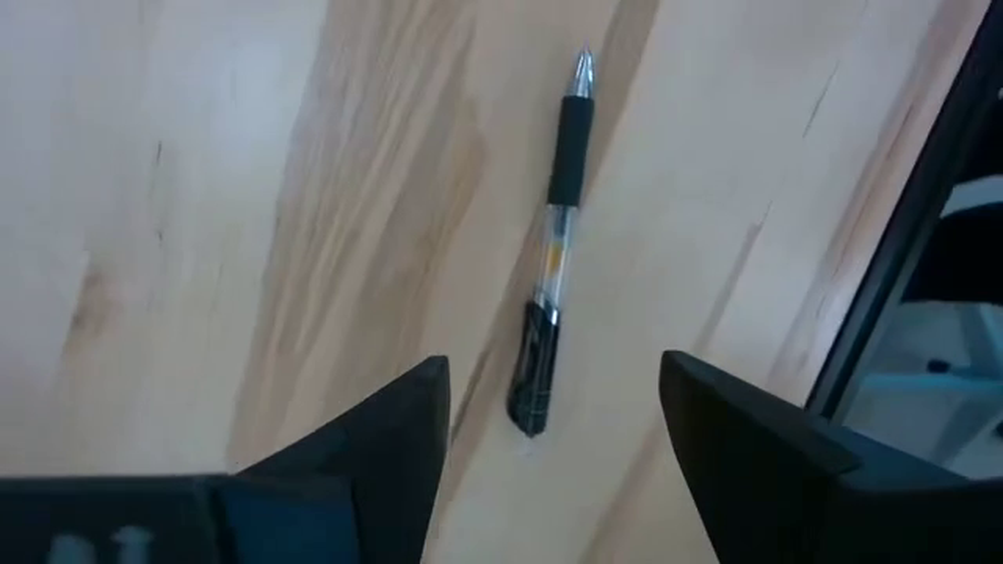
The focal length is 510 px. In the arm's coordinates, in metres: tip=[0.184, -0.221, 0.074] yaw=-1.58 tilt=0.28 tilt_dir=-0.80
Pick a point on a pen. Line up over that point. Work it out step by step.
Pen: pixel (527, 401)
Spot straight below the gripper: (490, 304)
Gap right in the image ≈ 0.013 m
Gap up in the image ≈ -0.037 m
Image right, in the arm's axes = (cos(yaw), sin(yaw)) = (cos(-1.58), sin(-1.58)) = (-0.009, -1.000)
Image up, in the arm's axes = (-sin(yaw), cos(yaw)) = (1.000, -0.009)
Move = gap right × image right + gap up × image up = 0.013 × (-0.009, -1.000) + (-0.037) × (1.000, -0.009) = (-0.037, -0.013) m
New position = tip + move = (0.184, -0.221) + (-0.037, -0.013) = (0.147, -0.234) m
Length of the move = √((-0.037)² + (-0.013)²) = 0.039 m
Lined up already (within 0.02 m)? 0.039 ≥ 0.02, so no
